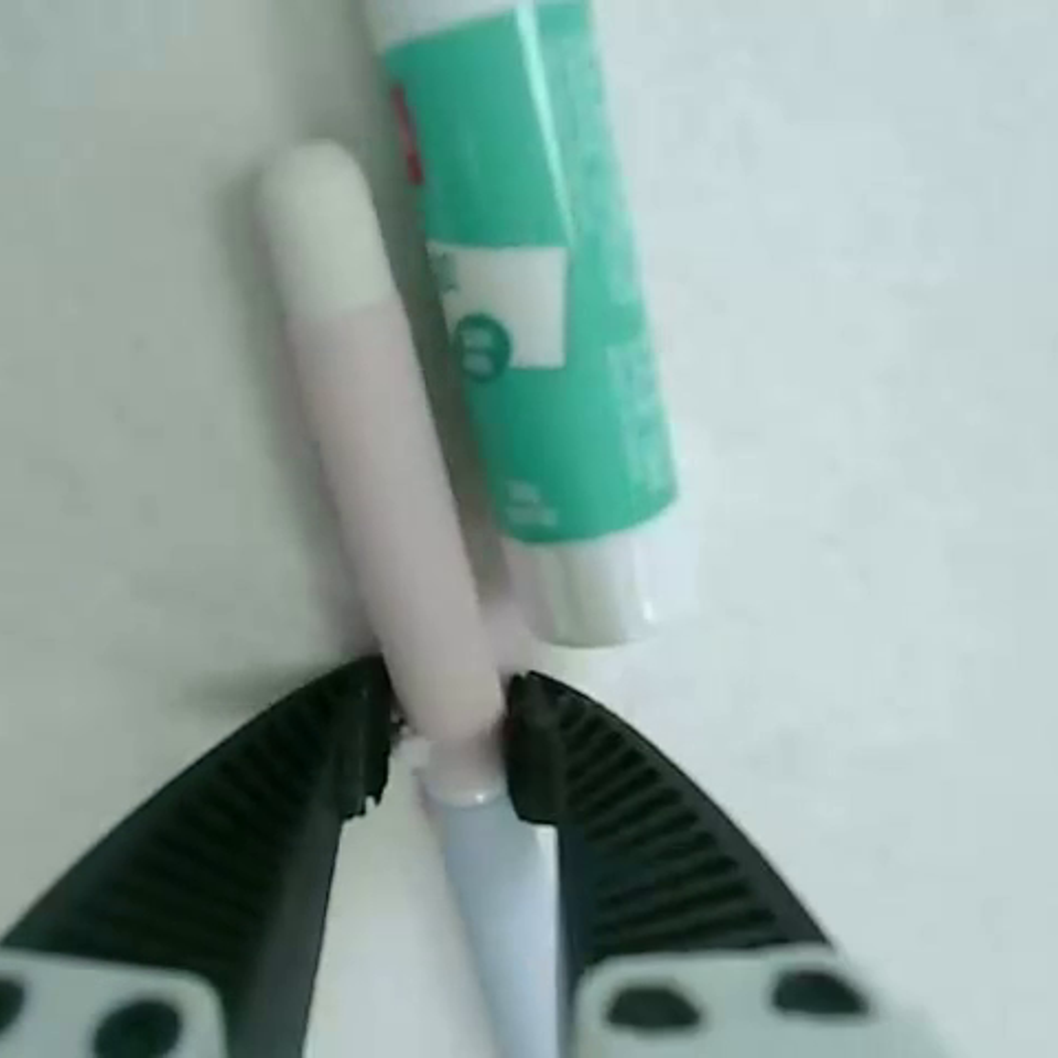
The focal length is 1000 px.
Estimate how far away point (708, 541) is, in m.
0.14
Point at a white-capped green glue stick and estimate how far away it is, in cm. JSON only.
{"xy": [494, 78], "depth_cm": 10.5}
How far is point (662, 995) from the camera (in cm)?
7.5
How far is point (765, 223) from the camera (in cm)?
13.0
